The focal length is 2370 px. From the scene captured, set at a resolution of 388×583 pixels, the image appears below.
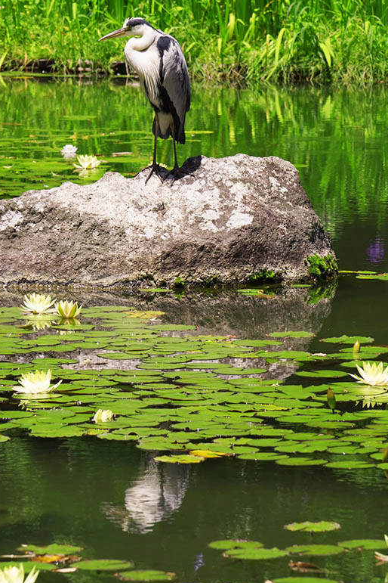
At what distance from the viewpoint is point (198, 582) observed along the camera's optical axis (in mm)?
4168

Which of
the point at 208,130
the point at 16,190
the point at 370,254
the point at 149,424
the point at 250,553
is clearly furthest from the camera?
the point at 208,130

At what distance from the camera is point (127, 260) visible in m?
9.39

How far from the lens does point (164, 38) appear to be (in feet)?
32.0

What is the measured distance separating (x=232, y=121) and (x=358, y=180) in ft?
16.2

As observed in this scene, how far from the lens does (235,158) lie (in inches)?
397

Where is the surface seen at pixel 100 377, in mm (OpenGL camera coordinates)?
(-261, -239, -6586)

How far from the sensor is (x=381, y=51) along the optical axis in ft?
77.2

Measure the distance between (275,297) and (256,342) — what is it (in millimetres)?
1554

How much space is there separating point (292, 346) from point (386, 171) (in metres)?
7.07

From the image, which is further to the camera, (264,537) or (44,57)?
(44,57)

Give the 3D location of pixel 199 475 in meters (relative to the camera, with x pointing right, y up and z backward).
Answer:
(0.01, -0.41, -5.26)

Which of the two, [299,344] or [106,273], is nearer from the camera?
[299,344]

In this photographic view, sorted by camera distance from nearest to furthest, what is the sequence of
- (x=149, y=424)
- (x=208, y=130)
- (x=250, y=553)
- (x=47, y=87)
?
1. (x=250, y=553)
2. (x=149, y=424)
3. (x=208, y=130)
4. (x=47, y=87)

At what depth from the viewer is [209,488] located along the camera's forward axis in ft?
16.8

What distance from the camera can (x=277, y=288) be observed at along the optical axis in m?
9.39

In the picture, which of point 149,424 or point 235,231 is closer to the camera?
point 149,424

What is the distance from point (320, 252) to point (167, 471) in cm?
447

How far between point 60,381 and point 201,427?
81cm

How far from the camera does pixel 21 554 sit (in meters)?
4.41

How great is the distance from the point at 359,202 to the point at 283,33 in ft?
37.2

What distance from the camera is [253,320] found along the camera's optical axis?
27.0ft

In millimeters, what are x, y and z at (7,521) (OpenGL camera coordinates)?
(-375, -462, -4773)
